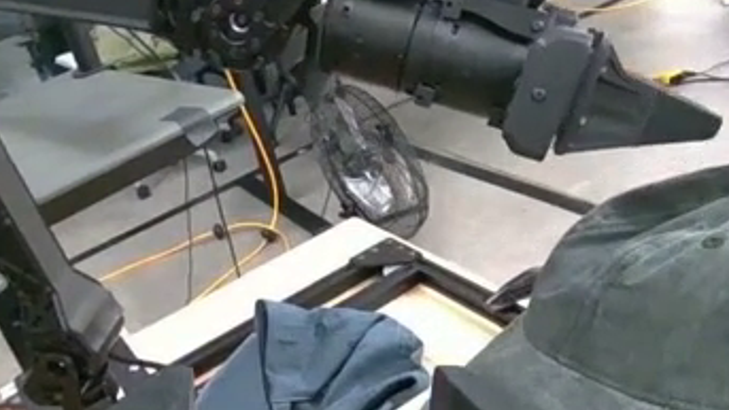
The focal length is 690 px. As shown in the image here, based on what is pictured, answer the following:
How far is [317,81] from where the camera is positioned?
40.6cm

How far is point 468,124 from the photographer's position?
10.628 feet

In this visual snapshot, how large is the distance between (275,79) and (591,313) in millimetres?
211

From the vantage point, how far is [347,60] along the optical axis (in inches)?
15.24

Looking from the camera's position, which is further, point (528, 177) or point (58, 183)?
point (528, 177)

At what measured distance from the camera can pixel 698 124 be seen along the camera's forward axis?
1.211 feet

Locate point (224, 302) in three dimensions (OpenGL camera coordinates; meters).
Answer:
(-0.167, -0.116, -0.799)

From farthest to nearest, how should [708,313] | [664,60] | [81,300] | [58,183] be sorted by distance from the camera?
[664,60]
[58,183]
[81,300]
[708,313]

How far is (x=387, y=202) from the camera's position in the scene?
2260 millimetres

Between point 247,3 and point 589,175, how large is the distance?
94.46 inches

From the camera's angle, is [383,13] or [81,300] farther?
[81,300]

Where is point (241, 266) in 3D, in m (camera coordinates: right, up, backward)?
(-0.456, -0.226, -2.486)

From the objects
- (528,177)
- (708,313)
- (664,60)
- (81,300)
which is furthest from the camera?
(664,60)

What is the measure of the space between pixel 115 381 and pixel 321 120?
1.755 m

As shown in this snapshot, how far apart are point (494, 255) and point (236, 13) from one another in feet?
6.488

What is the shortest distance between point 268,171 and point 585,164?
117.2 centimetres

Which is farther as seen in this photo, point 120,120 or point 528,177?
point 528,177

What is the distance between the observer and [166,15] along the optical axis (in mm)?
392

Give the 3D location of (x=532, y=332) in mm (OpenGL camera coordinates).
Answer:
(89, -70, -385)

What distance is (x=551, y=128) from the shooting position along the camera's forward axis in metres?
0.333

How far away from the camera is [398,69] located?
383 millimetres

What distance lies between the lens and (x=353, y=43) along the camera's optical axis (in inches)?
15.00

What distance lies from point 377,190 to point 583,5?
2.646 metres
